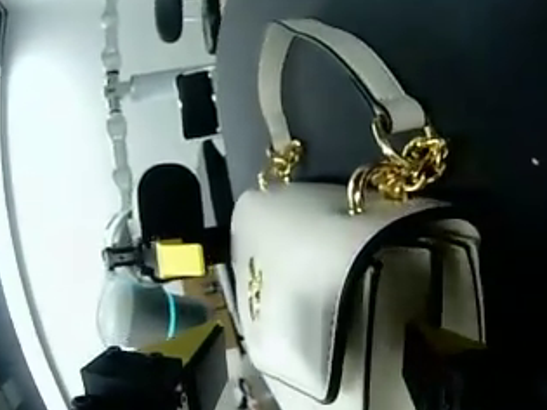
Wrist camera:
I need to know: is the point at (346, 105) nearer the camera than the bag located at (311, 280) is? No
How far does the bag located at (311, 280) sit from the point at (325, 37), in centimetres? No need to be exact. 10 cm
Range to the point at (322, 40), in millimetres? 148 mm
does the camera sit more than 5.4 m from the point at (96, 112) No
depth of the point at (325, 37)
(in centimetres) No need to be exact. 15 cm
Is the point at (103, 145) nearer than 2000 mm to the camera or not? No
